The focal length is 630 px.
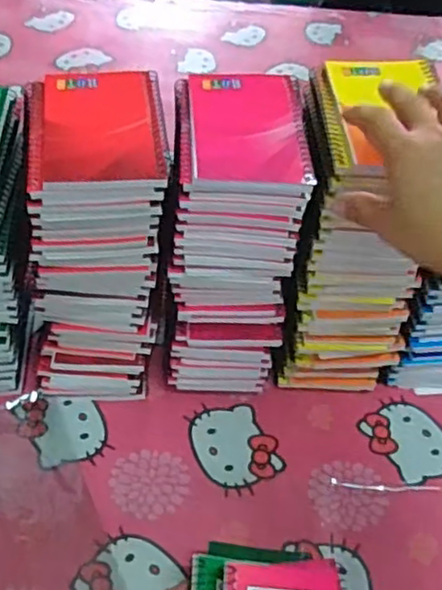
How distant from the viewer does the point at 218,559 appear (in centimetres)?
45.3

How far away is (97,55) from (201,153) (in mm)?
642

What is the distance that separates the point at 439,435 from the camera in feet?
1.941

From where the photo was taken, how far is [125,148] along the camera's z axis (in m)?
0.436

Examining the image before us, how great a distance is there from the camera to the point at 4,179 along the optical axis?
1.526 ft

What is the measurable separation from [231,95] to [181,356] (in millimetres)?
222

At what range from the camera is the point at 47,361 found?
558 millimetres

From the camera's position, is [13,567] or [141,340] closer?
[13,567]

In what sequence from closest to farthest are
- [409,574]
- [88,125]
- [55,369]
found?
[88,125], [409,574], [55,369]

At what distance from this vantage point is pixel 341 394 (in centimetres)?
61.1

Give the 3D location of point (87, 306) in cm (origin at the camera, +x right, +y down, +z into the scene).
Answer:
(-10.9, 0.9, 51.3)

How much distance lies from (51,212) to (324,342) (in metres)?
0.267

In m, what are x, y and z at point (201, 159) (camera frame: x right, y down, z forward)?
(-0.013, -0.091, 0.435)

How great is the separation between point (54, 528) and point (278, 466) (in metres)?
0.198

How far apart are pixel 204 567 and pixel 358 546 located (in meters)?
0.141

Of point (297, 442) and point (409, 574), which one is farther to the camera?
point (297, 442)

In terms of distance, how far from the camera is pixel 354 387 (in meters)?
0.610

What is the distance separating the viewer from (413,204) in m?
0.358

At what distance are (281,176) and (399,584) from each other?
33.3 cm

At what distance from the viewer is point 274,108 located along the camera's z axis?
478 millimetres

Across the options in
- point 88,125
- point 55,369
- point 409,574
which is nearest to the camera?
point 88,125

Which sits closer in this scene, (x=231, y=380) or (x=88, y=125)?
(x=88, y=125)

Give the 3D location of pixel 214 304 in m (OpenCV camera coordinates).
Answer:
(-0.005, 0.008, 0.520)
